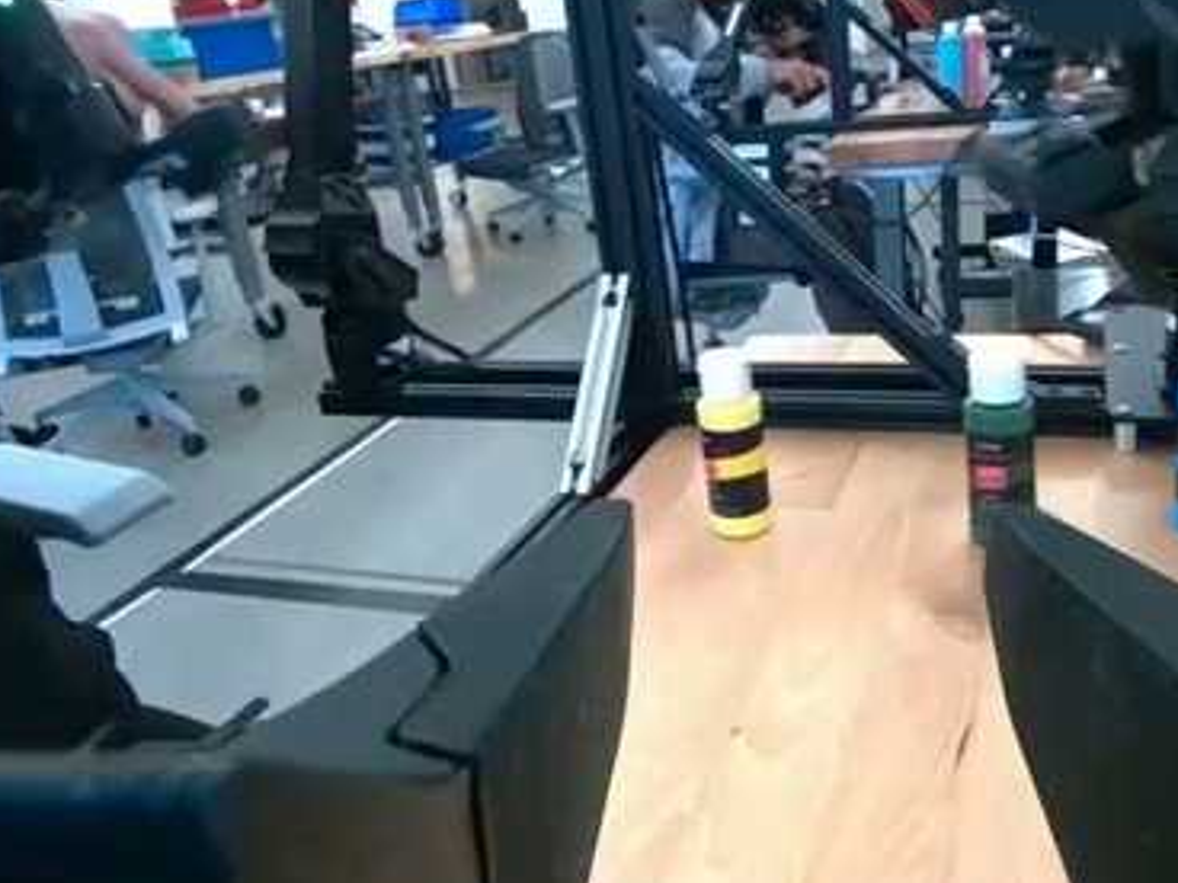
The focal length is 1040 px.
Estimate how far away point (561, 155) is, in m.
5.13
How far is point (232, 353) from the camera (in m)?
3.82
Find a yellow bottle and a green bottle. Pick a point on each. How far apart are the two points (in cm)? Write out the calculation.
Yellow bottle: at (725, 411), depth ~ 53.9 cm
Green bottle: at (997, 372), depth ~ 49.8 cm
Gap across the image ~ 13.2 cm
Depth gap = 53.9 - 49.8 = 4.1 cm
Straight-line distance = sqrt(gap across the image**2 + depth gap**2) = sqrt(13.2**2 + 4.1**2) = 13.8 cm
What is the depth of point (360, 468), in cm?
281.3
